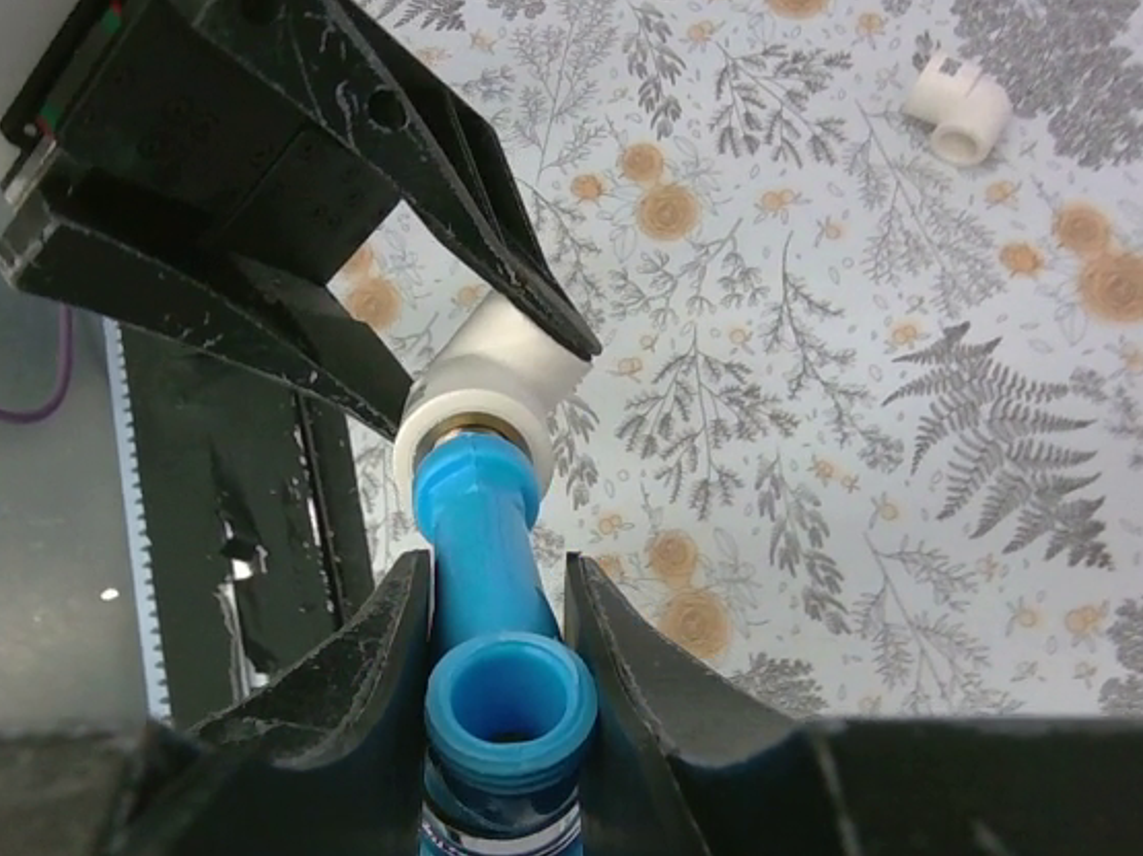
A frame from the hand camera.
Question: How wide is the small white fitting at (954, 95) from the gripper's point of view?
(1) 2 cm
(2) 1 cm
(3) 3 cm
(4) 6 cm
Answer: 4

